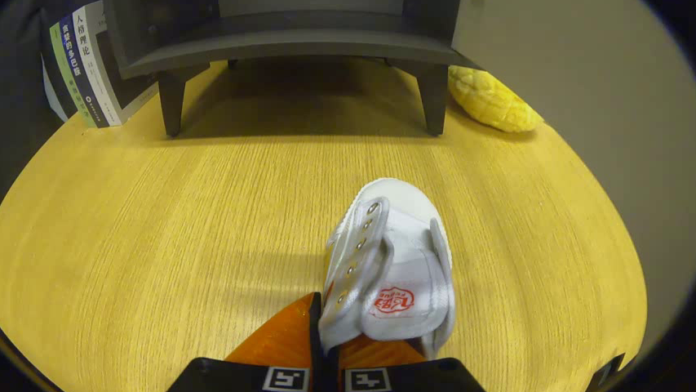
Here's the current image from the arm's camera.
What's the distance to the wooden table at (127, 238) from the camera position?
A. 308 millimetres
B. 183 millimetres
B
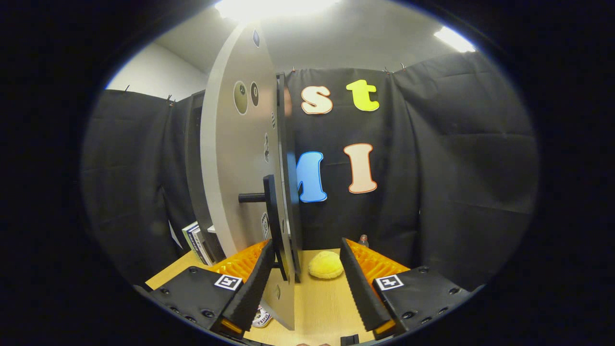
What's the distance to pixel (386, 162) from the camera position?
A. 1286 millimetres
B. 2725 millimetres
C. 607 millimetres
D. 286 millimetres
C
